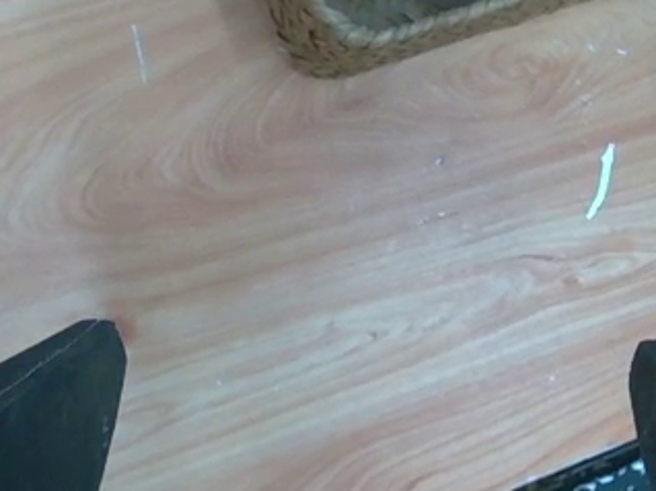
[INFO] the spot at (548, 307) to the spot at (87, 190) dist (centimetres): 19.0
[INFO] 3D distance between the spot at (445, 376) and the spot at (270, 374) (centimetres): 7.1
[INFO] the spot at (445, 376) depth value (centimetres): 36.0
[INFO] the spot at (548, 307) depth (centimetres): 36.7
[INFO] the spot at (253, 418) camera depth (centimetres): 34.6
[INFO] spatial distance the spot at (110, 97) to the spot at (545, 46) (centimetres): 17.8
